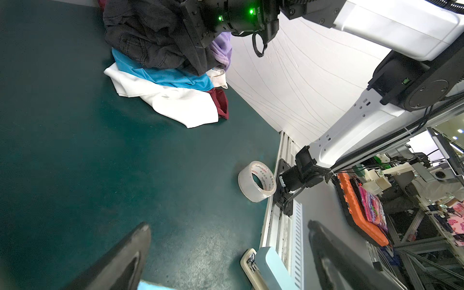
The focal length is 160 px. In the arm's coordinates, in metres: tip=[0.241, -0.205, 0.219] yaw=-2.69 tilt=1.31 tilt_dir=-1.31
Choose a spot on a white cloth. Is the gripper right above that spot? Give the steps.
White cloth: at (175, 103)
Where the gripper would land: (138, 281)
Error right in the image ≈ -0.038 m, ignoring height (the point only appears right of the landing spot because of the viewpoint)
Error up in the image ≈ 0.322 m
Image right, in the arm's axes = (cos(yaw), sin(yaw)) = (cos(-2.69), sin(-2.69)) = (-0.900, -0.436)
Image up, in the arm's axes = (-sin(yaw), cos(yaw)) = (0.436, -0.900)
Move = error right · image right + error up · image up = -0.038 · (-0.900, -0.436) + 0.322 · (0.436, -0.900) = (0.175, -0.273) m
New position = tip + move = (0.241, -0.205) + (0.175, -0.273) = (0.416, -0.478) m
Length of the move = √(0.175² + (-0.273)²) = 0.324 m
Lined up (within 0.02 m)? 0.324 ≥ 0.02, so no
